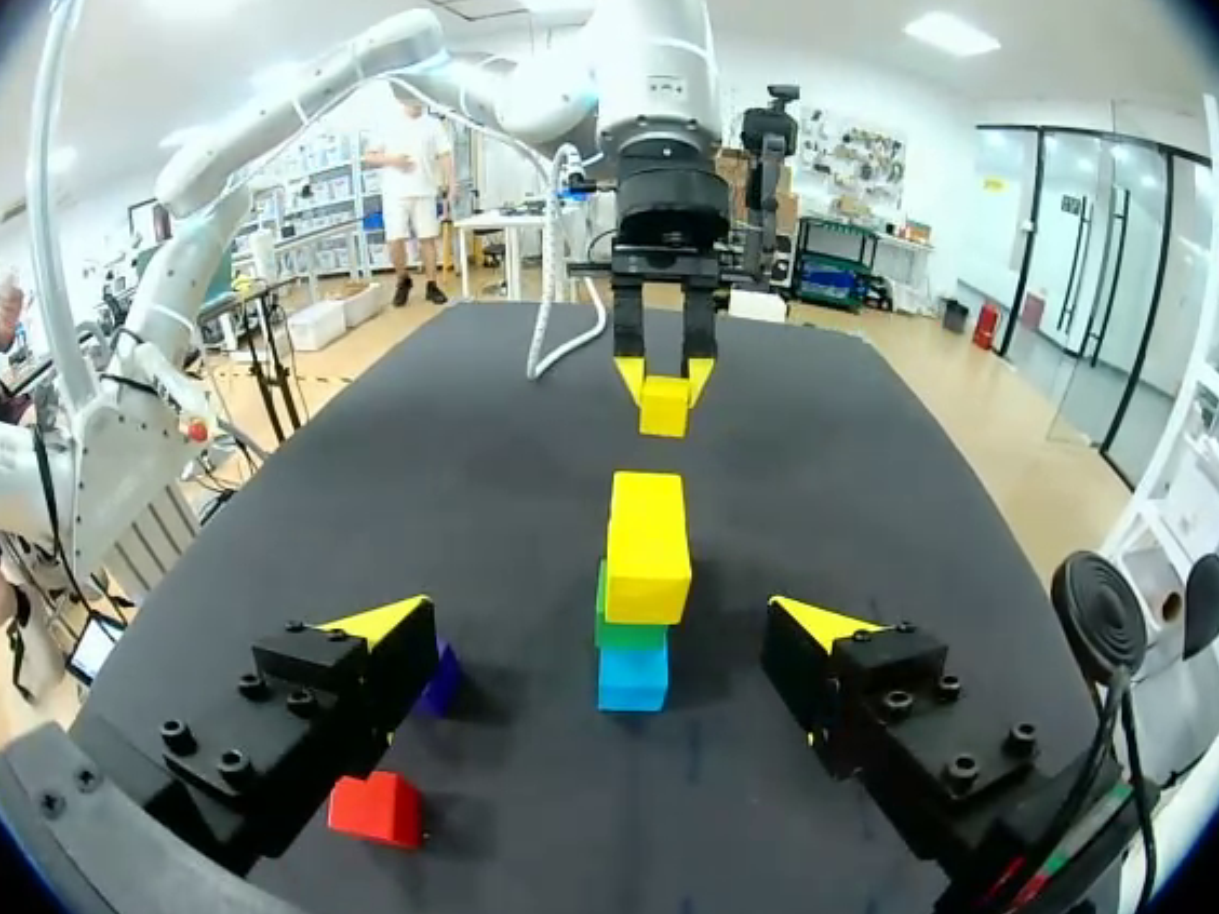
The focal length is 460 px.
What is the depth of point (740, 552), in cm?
28.2
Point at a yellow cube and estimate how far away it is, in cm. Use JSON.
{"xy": [662, 394], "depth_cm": 30.2}
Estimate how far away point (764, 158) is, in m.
1.985
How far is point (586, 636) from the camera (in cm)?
22.7
